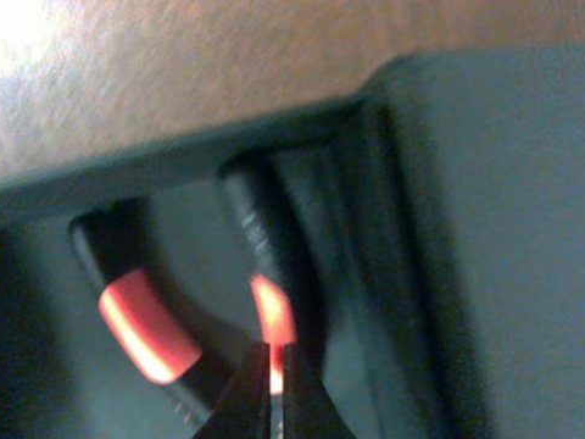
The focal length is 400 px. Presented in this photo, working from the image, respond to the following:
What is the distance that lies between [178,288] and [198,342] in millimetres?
21

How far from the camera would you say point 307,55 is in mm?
149

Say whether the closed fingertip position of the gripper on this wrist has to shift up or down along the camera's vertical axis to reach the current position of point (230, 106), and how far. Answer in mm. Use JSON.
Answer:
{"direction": "up", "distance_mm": 77}

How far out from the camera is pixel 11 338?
5.78 inches

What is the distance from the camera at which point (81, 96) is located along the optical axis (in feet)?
0.478

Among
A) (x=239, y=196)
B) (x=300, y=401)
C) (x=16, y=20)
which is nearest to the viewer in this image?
(x=300, y=401)

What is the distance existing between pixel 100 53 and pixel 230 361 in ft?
0.416

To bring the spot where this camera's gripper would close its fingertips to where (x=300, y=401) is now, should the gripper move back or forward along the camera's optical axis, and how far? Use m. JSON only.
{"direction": "back", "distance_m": 0.030}

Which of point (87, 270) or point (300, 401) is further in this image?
point (87, 270)

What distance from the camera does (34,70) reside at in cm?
14.5

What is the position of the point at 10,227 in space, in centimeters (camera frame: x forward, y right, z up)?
(14.4, -10.7, -0.3)

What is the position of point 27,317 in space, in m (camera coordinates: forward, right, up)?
(0.147, -0.102, -0.038)

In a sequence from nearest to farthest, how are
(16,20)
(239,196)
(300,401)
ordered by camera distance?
(300,401)
(239,196)
(16,20)

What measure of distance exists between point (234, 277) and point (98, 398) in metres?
0.072

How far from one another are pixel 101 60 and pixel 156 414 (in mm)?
138

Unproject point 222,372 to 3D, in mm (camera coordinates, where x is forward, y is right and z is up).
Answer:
(145, -26, -57)

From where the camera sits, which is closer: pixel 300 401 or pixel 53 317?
pixel 300 401

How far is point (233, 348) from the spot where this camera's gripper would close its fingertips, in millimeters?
59

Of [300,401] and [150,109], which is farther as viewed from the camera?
[150,109]

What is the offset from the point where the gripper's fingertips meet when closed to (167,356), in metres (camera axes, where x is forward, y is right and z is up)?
(0.042, -0.040, -0.014)

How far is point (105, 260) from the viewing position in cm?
14.1

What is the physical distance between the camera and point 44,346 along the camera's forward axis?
0.147m

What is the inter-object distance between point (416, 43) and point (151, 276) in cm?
13.4

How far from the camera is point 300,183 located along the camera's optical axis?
142mm

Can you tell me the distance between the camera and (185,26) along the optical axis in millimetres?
146

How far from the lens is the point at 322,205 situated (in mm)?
142

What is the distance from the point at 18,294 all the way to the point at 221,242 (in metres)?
0.081
